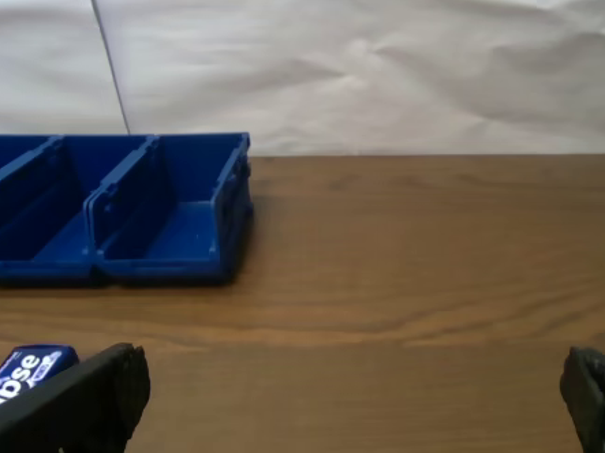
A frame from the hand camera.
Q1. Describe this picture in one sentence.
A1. Open blue plastic bins sit on a brown wooden table in front of a pale, creased backdrop, with black gripper fingers at the lower edges and a small dark blue item with white lettering near the left one.

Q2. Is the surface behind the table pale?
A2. Yes, it is.

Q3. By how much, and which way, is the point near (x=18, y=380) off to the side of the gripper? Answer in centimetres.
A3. Left by 20.4 centimetres.

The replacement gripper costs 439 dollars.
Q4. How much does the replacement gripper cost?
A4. The replacement gripper costs 439 dollars.

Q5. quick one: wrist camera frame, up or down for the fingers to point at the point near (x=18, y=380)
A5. Down.

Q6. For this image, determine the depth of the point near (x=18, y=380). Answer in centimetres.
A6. Approximately 26.2 centimetres.

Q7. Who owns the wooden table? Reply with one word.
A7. Unknown

